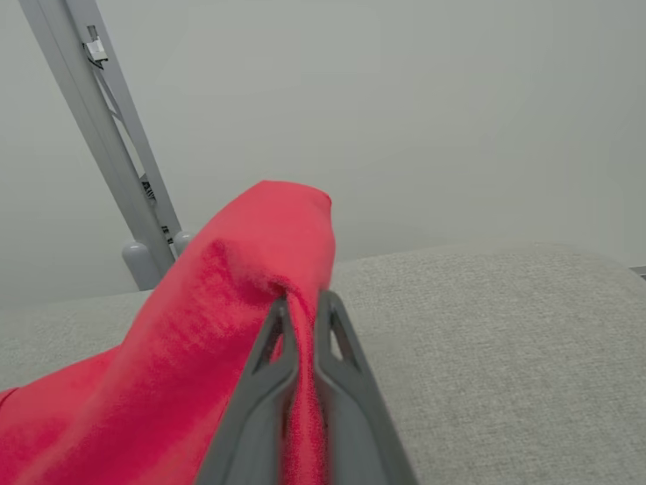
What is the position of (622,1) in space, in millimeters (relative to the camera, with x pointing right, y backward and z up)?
(316, -471, 254)

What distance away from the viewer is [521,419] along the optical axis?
7.89 inches

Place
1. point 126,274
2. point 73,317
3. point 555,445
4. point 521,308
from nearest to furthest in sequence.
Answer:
point 555,445
point 521,308
point 73,317
point 126,274

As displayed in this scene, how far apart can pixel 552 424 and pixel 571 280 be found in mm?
121

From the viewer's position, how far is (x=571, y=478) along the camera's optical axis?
0.176 metres

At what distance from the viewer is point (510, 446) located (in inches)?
7.47

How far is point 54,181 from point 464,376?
0.535 metres

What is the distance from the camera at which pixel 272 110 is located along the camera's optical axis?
0.512 meters

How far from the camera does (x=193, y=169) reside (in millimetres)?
544

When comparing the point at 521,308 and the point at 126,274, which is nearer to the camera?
the point at 521,308

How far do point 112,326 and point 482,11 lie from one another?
47.3 cm

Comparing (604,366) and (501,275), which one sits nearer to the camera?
(604,366)

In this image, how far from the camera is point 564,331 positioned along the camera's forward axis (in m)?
0.246

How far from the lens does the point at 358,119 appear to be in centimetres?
52.5

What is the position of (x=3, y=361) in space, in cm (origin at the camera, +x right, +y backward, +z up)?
(-22.8, -28.9, -8.5)

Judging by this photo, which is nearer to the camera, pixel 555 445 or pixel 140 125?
pixel 555 445

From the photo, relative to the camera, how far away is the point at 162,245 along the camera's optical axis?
23.06 inches

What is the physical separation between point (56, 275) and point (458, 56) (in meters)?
0.602

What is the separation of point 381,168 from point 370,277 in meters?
0.275

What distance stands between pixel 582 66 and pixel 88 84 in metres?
0.558

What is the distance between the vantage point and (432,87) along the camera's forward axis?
50.9cm

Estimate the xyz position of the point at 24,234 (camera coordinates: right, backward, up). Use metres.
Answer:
(-0.406, -0.564, 0.012)

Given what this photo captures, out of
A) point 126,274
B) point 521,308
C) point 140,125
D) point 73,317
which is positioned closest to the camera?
point 521,308
